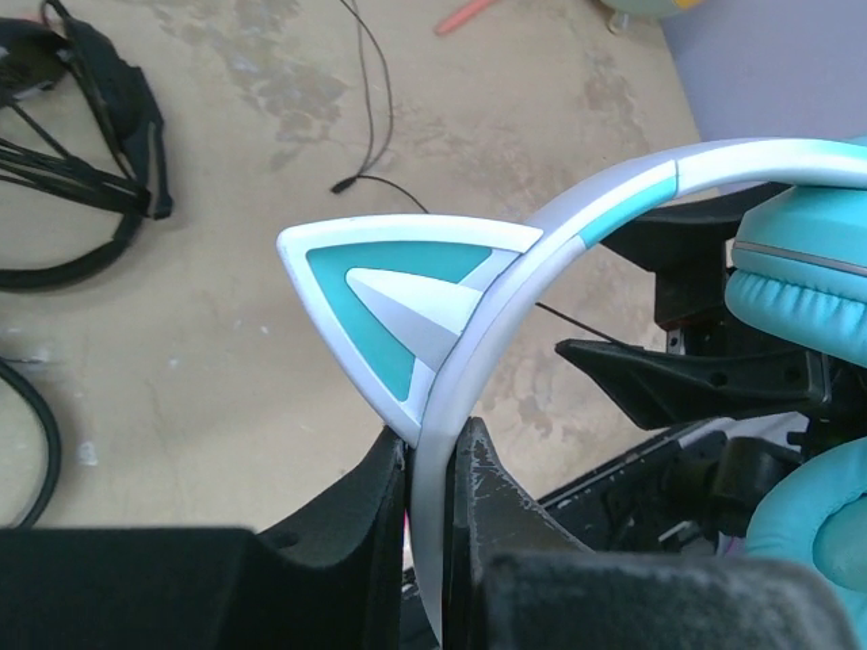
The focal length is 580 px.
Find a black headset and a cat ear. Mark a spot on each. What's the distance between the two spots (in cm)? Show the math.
Black headset: pixel (4, 60), depth ≈ 36.8 cm
Cat ear: pixel (392, 271), depth ≈ 11.8 cm
Offset in the image plane ≈ 32.6 cm
Depth offset = 36.8 − 11.8 = 25.0 cm
Distance = √(offset in the image plane² + depth offset²) = √(32.6² + 25.0²) = 41.1 cm
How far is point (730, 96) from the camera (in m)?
0.785
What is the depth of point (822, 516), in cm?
17.7
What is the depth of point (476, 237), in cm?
11.8
